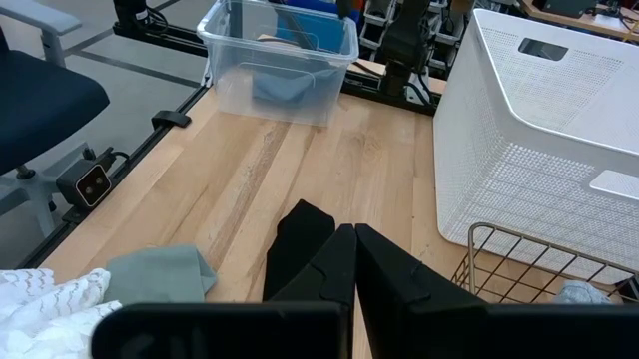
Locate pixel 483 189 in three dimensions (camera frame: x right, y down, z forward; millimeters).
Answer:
(191, 10, 377)

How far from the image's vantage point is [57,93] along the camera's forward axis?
1.01 m

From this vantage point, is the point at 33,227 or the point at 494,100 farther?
the point at 33,227

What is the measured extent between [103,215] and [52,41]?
1.09m

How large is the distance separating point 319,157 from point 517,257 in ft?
1.09

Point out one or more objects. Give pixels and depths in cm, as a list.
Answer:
- black cloth (298, 242): 41.8 cm

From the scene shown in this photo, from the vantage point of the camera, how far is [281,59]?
0.51 metres

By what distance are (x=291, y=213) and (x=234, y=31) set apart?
40.4 centimetres

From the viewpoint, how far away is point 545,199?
36.3cm

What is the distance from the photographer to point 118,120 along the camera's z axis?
184.1cm

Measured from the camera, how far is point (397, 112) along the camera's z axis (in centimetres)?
69.9

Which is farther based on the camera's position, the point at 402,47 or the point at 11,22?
the point at 11,22

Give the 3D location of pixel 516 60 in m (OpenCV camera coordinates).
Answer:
(0.360, -0.223, 0.590)

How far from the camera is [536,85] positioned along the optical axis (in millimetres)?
609

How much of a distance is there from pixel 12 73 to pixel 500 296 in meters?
1.48

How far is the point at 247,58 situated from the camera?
51.1 cm

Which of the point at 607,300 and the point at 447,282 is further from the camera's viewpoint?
the point at 607,300

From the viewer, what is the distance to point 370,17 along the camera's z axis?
2081 mm
